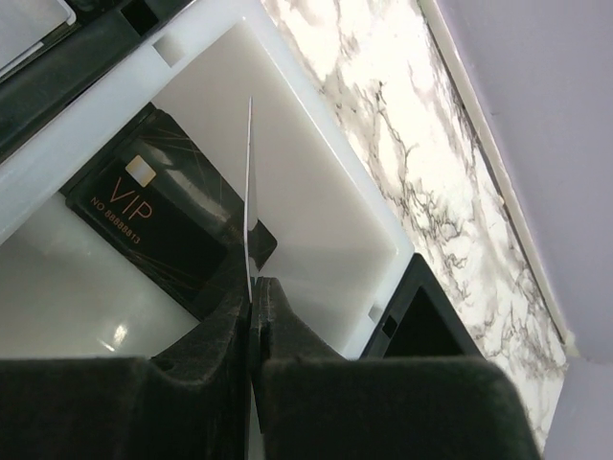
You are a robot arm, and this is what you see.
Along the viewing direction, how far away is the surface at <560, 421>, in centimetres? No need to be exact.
52 cm
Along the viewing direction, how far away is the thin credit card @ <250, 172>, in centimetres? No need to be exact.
18 cm
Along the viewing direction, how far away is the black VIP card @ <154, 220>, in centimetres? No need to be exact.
17 cm
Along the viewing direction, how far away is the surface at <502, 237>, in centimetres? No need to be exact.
41 cm
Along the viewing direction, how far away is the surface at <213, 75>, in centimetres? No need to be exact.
14 cm
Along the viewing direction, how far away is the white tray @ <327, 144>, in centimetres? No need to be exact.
14 cm
